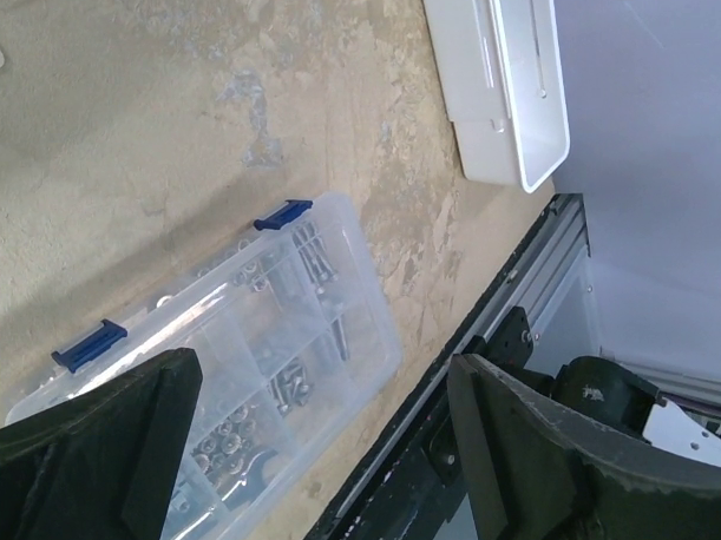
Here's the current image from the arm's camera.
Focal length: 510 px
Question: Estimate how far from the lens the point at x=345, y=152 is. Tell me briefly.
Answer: The depth of the point at x=345, y=152 is 35.4 cm.

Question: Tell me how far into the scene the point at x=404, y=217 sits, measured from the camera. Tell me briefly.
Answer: Measured from the camera, the point at x=404, y=217 is 41.0 cm away.

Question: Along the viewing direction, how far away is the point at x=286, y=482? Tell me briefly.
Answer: In camera coordinates, the point at x=286, y=482 has a depth of 28.8 cm.

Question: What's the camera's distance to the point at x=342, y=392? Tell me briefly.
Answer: Seen from the camera, the point at x=342, y=392 lies at a depth of 32.2 cm.

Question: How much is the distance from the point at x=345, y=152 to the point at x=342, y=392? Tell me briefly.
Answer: Measured point to point, the point at x=345, y=152 and the point at x=342, y=392 are 16.2 cm apart.

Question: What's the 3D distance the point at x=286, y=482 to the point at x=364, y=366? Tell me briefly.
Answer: The point at x=364, y=366 lies at a distance from the point at x=286, y=482 of about 8.6 cm.

